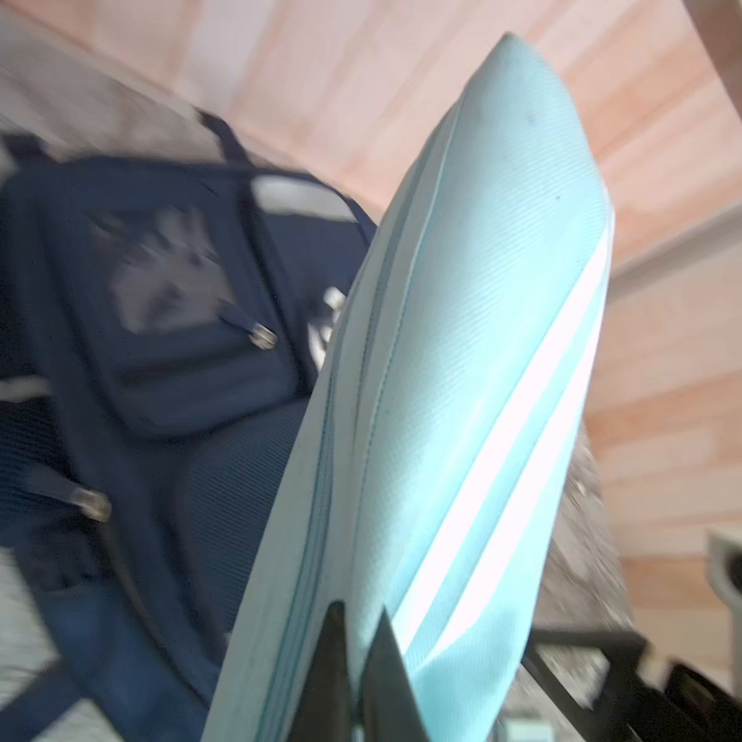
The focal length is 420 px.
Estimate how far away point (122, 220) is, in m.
0.272
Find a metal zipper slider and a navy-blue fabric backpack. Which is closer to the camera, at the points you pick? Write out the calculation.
Metal zipper slider: at (46, 483), depth ≈ 22.1 cm
Navy-blue fabric backpack: at (137, 292), depth ≈ 26.2 cm
Depths: 22.1 < 26.2
Answer: metal zipper slider
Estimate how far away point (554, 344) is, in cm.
10.7
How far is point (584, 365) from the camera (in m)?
0.117
